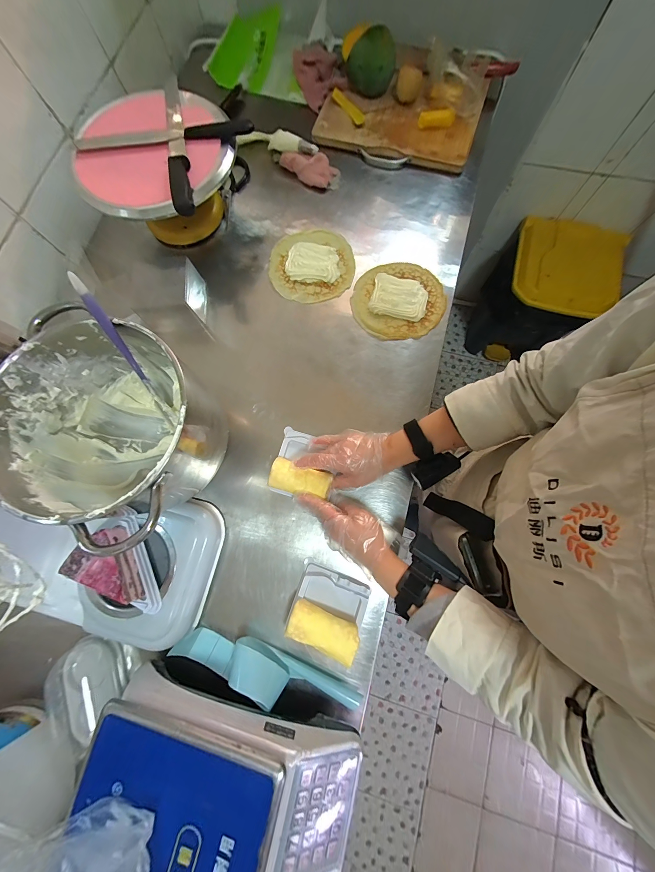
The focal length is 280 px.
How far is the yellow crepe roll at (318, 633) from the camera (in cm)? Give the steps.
Endpoints: (289, 615), (357, 649)
Real span: about 11.6 cm
Apparent span = sqrt((357 - 289)^2 + (649 - 615)^2) = 76 px
Distance from the camera = focal length * real span / apparent span = 280 * 11.6 / 76 = 42.7 cm
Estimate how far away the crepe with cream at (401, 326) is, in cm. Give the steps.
Endpoints: (350, 301), (447, 301)
Real span: about 19.4 cm
Apparent span = 447 - 350 = 97 px
Distance from the camera = focal length * real span / apparent span = 280 * 19.4 / 97 = 56.0 cm
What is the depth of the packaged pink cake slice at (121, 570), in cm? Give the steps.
Endpoints: (124, 511), (124, 607)
Real span: about 13.8 cm
Apparent span = 607 - 511 = 96 px
Distance from the camera = focal length * real span / apparent span = 280 * 13.8 / 96 = 40.2 cm
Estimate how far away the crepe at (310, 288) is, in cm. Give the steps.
Endpoints: (268, 267), (355, 267)
Real span: about 18.1 cm
Apparent span = 355 - 268 = 87 px
Distance from the camera = focal length * real span / apparent span = 280 * 18.1 / 87 = 58.3 cm
